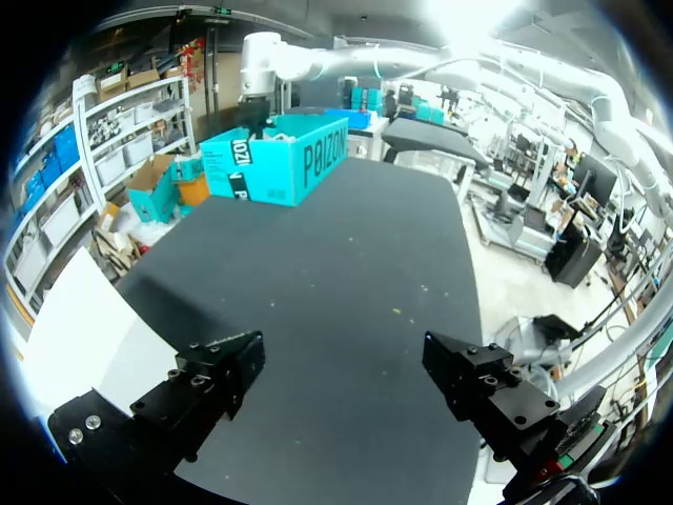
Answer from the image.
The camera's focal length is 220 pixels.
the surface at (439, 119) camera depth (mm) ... 2174
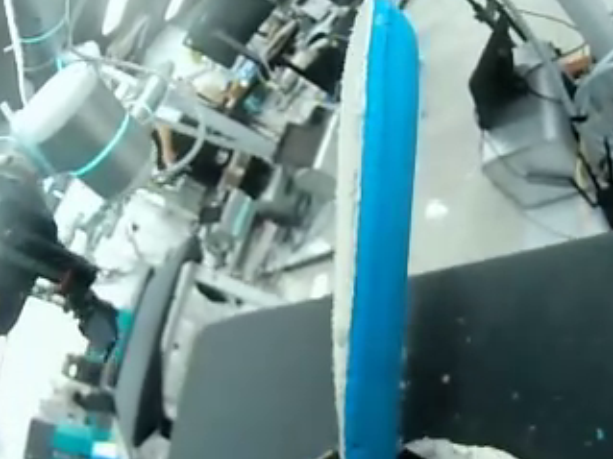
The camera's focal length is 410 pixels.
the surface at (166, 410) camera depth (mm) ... 1135
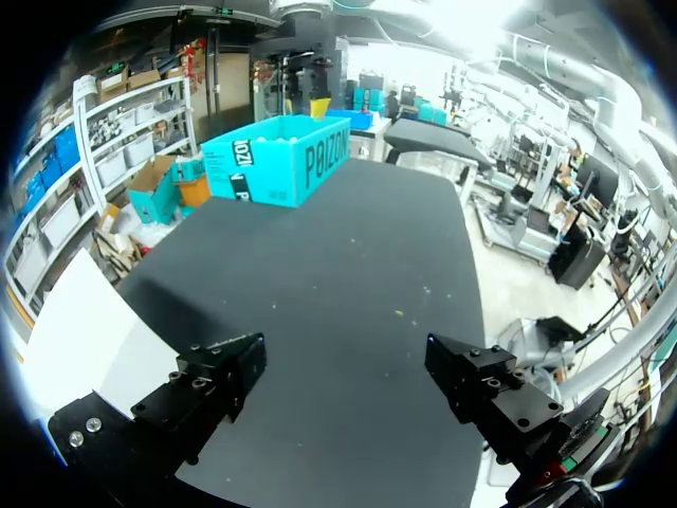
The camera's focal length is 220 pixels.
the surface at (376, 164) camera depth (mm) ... 734
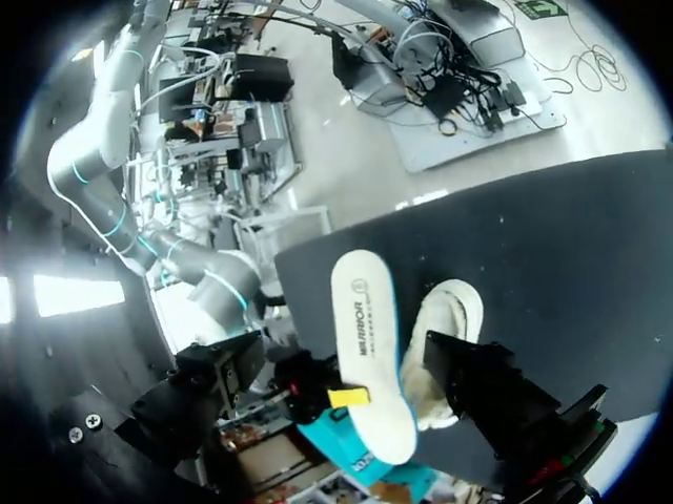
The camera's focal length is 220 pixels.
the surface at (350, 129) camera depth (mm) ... 1231
